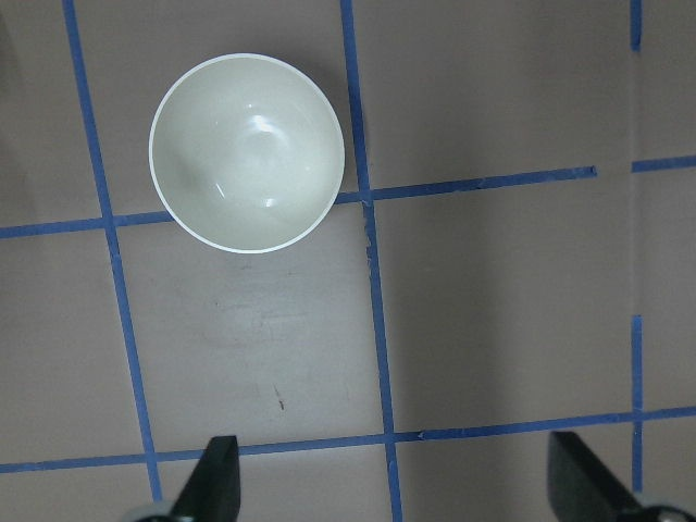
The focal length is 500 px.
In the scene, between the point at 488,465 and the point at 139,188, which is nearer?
the point at 139,188

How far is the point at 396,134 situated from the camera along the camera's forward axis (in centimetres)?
44.7

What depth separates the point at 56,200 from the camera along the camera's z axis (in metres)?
0.463

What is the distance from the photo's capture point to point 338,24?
1.420 feet

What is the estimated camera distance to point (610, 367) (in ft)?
1.566

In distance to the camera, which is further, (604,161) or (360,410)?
(360,410)

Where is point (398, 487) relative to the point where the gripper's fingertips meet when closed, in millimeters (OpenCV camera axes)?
(35, 167, 343)

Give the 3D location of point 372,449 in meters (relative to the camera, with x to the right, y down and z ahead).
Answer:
(0.021, 0.184, 0.497)

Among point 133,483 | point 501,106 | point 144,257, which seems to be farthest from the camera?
point 133,483

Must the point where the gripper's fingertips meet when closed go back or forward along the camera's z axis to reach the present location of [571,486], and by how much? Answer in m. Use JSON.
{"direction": "back", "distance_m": 0.032}

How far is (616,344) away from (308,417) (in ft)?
0.987

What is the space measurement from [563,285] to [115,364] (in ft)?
1.416

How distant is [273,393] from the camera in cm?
49.0

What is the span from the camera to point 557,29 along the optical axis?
1.403 feet

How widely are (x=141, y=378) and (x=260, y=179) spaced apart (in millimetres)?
226

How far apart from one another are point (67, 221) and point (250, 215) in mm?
171

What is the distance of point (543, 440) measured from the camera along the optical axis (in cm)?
49.1

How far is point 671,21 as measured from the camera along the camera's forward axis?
424 millimetres

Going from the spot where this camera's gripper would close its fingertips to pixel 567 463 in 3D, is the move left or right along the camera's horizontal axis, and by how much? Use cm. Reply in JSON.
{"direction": "right", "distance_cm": 4.4}

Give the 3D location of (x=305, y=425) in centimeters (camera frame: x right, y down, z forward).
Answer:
(-4.5, 15.9, 49.4)

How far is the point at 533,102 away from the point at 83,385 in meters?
0.497

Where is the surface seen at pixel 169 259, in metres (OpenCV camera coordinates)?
(-0.170, -0.003, 0.471)

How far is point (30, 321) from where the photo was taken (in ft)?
1.583

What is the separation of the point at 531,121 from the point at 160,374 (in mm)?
416

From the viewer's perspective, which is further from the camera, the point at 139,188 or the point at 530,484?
the point at 530,484

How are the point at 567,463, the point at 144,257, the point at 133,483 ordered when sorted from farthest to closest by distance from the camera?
the point at 133,483 → the point at 144,257 → the point at 567,463

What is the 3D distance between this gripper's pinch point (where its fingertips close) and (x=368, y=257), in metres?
0.312
